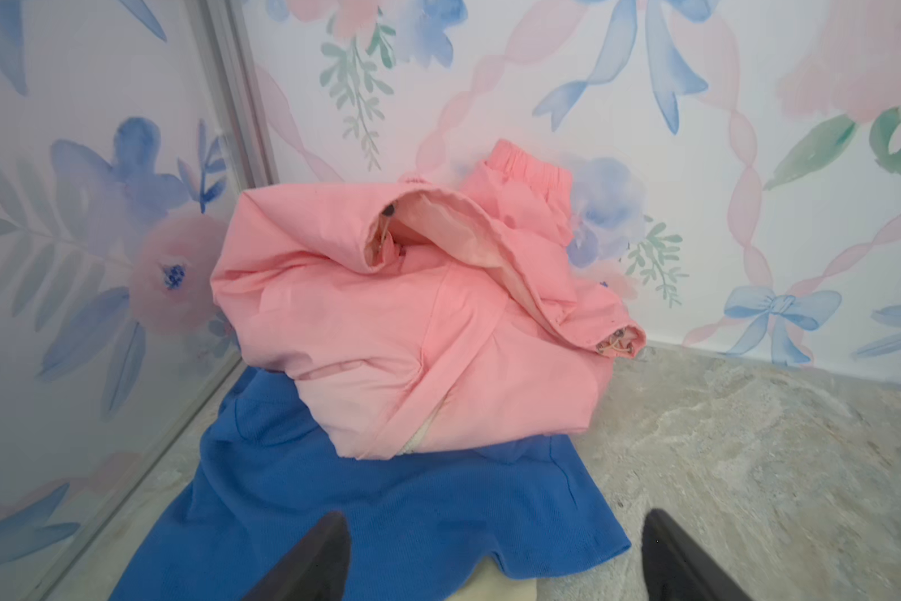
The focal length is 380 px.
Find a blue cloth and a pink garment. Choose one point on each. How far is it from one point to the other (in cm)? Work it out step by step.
Blue cloth: pixel (510, 503), depth ≈ 31.4 cm
Pink garment: pixel (408, 293), depth ≈ 31.1 cm
Gap in the image plane ≈ 18.2 cm
Depth gap = 31.4 - 31.1 = 0.3 cm
Straight-line distance = sqrt(gap in the image plane^2 + depth gap^2) = sqrt(18.2^2 + 0.3^2) = 18.2 cm
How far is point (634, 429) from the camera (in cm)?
42.1
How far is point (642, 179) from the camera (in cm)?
44.5
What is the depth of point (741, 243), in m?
0.48
